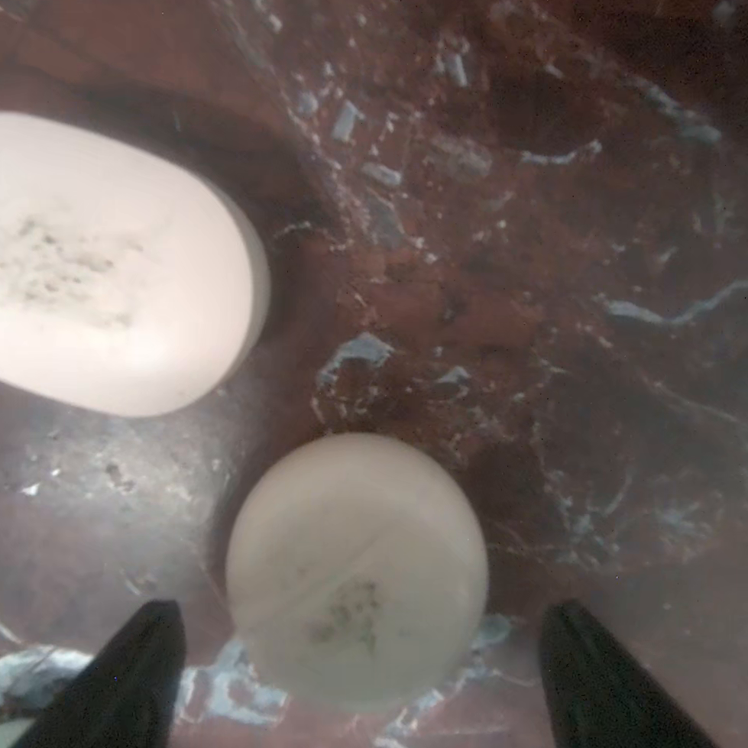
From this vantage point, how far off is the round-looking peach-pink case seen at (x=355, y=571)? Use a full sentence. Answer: Seen from the camera, the round-looking peach-pink case lies at a depth of 9.0 centimeters.
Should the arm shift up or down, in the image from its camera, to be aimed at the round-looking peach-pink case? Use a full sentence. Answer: In the camera picture, the jaws need to travel toward the round-looking peach-pink case by going up.
